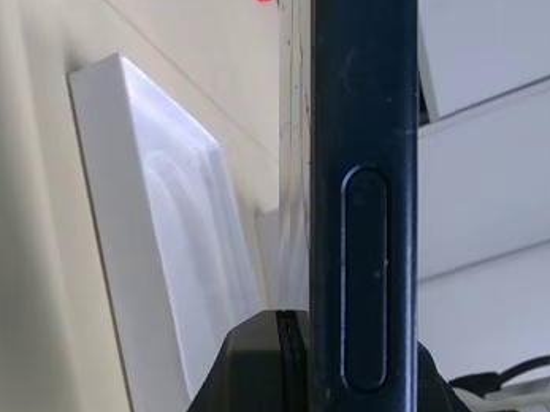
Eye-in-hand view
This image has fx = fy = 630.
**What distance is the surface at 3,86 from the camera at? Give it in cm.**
22.9 cm.

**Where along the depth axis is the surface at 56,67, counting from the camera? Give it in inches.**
10.6 in.

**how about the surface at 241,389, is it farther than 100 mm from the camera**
Nope.

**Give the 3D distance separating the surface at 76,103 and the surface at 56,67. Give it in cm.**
1.8 cm.

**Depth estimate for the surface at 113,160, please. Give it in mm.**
260 mm.

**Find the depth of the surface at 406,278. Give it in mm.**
59 mm.

